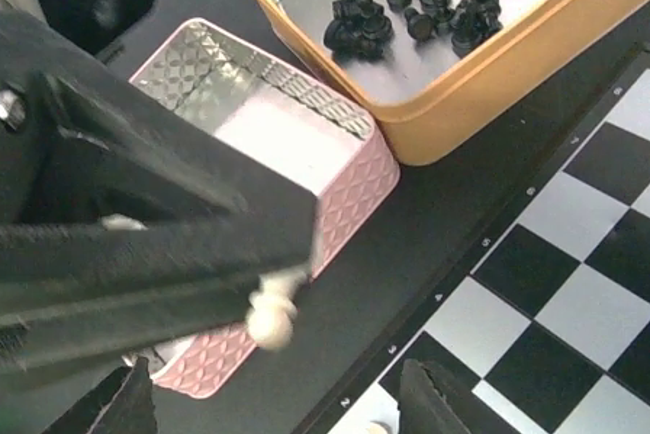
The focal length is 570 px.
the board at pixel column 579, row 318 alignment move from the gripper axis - 12.4 cm to the right / 7.2 cm down.
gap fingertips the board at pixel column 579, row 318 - 18.4 cm.
